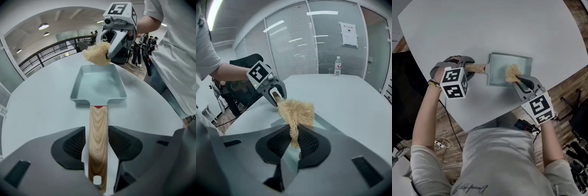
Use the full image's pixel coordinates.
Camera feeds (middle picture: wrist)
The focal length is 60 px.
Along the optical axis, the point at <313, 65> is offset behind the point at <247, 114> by 72.7 cm.
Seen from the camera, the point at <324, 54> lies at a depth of 83.7 cm.
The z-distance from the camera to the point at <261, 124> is 24.0 cm.
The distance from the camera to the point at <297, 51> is 97.9 cm.
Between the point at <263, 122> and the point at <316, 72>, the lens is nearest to the point at <263, 122>.
